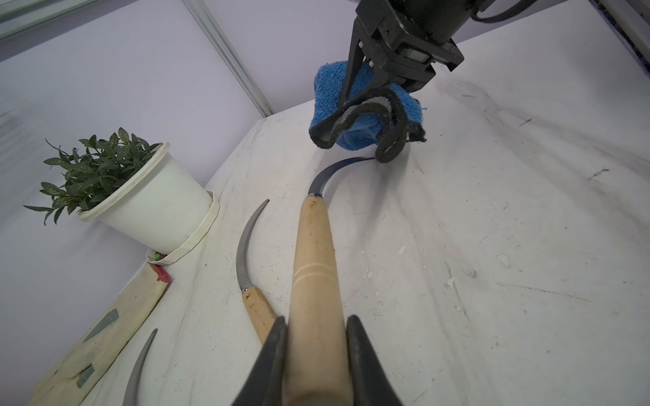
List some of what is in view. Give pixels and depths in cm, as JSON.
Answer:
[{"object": "blue plush microfibre rag", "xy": [331, 88], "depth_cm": 24.6}]

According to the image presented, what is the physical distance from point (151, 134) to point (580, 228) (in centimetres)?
69.5

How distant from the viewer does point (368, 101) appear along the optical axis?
0.19 m

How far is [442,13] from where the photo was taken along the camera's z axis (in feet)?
0.52

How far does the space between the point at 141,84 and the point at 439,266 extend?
2.181ft

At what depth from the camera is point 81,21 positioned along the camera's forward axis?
438 millimetres

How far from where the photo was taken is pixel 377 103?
185 millimetres

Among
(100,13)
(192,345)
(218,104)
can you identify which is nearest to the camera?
(192,345)

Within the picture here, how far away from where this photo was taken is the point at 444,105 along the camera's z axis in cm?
31.7

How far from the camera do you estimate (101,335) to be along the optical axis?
342mm

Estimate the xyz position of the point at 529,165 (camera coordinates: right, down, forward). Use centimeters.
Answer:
(18.6, -2.8, 20.3)

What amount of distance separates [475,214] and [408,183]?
0.08 meters

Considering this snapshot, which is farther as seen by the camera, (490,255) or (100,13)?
(100,13)

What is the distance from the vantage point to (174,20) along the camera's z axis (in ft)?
1.88

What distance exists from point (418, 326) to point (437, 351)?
1.8cm

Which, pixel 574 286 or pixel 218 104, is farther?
pixel 218 104

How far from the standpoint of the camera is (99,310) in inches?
17.49

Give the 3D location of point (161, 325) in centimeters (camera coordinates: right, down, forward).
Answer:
(-22.1, 16.5, 31.9)
